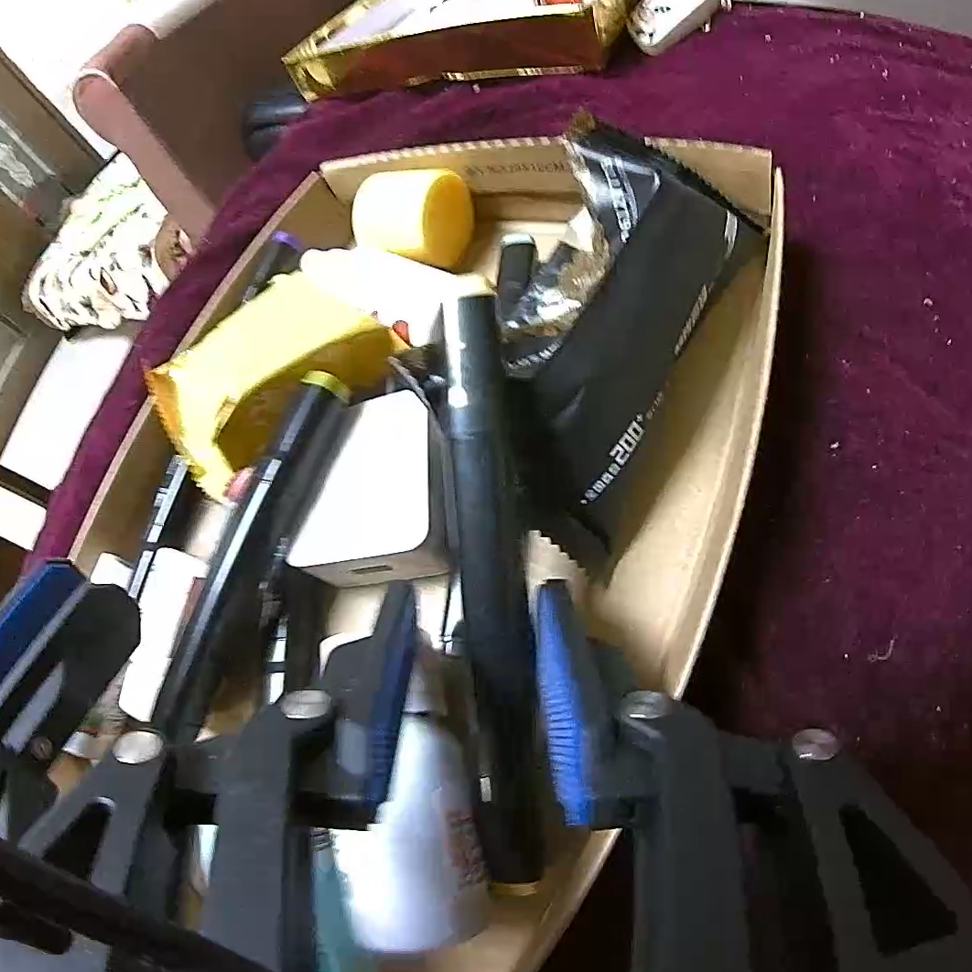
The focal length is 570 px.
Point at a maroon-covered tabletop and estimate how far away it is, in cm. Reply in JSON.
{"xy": [956, 370], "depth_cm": 12.8}
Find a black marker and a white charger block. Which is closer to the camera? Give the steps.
Black marker: pixel (482, 496), depth ≈ 12.1 cm
White charger block: pixel (373, 490), depth ≈ 15.2 cm
Comparison: 12.1 < 15.2
Closer: black marker
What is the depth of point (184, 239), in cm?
126.8
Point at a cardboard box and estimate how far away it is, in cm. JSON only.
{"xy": [721, 423], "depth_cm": 15.3}
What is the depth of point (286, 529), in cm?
15.3
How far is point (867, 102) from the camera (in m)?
0.186
